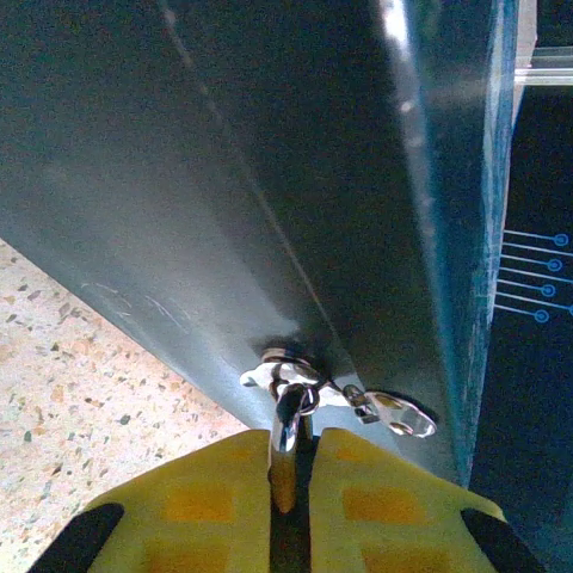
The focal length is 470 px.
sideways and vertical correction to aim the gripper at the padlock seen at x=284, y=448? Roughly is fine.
Just 1 mm to the left and 15 mm up.
